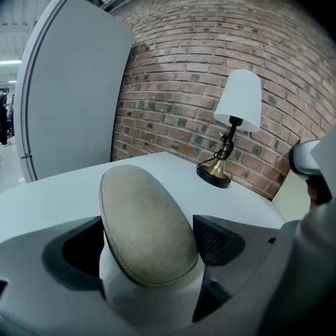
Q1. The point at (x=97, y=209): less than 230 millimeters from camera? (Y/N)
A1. Y.

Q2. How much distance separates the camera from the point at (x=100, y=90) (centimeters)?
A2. Estimated at 37.7 centimeters.

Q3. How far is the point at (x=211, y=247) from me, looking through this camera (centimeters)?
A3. Maybe 7.4 centimeters.

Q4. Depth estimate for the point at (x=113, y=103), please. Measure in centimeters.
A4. The point at (x=113, y=103) sits about 49.3 centimeters away.

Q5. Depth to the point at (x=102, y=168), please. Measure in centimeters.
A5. 20.9 centimeters from the camera.

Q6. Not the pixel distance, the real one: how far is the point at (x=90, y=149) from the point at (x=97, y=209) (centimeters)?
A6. About 54.1 centimeters, straight-line.

